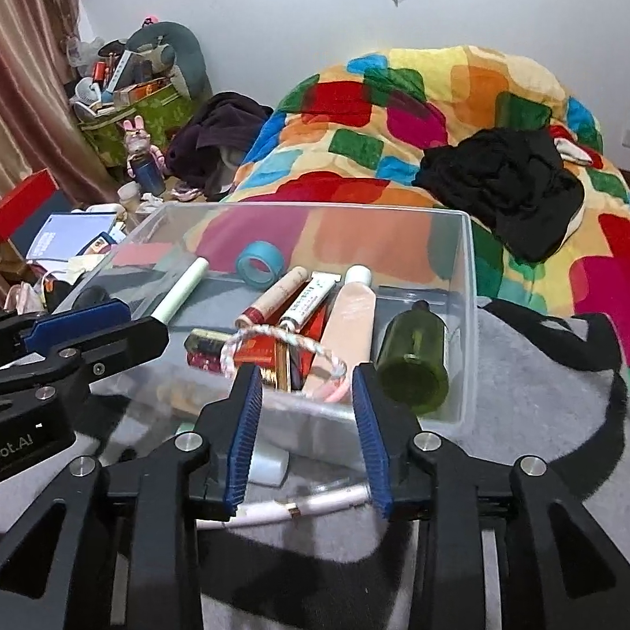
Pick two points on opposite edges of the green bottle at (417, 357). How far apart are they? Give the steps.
Actual size ~ 3.6 cm
Edges: (375, 360), (445, 356)
Size in the image = sqrt((445 - 375)**2 + (360 - 356)**2) = 70 px
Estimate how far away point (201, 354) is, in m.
0.225
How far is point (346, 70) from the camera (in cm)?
72.6
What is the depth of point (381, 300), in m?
0.272
